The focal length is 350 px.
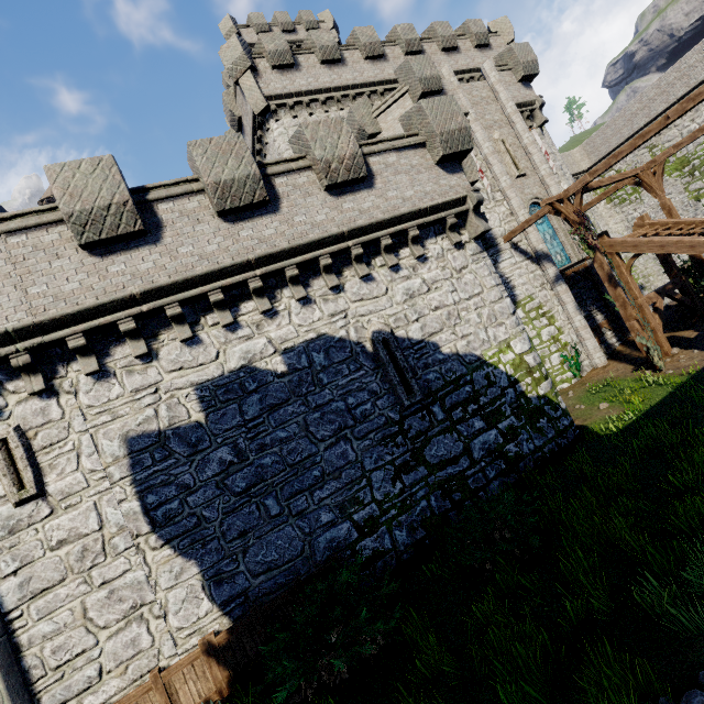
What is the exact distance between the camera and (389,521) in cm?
892

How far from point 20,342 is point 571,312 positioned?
20170mm

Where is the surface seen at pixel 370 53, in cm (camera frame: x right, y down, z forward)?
(110, -1806, 2128)

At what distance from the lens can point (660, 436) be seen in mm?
8969

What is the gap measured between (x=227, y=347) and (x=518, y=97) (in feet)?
70.2

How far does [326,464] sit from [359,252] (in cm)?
579

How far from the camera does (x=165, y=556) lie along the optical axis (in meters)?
7.44

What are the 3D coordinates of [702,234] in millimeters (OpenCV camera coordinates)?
(13569, -4537, 13633)

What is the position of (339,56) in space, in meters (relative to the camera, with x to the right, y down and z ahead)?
(-0.74, -17.21, 20.52)

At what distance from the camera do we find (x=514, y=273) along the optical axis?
17266 mm

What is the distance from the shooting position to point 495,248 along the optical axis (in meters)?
17.4

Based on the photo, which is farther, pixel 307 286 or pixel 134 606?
pixel 307 286

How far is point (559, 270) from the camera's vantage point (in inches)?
704

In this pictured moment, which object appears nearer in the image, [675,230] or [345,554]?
[345,554]

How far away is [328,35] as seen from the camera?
20344 millimetres

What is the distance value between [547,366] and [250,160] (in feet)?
51.0

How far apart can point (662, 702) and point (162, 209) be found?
11.5 m

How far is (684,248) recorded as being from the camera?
494 inches

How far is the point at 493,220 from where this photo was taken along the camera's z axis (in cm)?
1755

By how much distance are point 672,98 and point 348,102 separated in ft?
98.4

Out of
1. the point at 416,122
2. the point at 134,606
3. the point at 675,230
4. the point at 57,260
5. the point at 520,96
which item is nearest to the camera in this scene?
the point at 134,606

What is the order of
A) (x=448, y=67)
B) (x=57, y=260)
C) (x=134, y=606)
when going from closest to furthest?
(x=134, y=606), (x=57, y=260), (x=448, y=67)
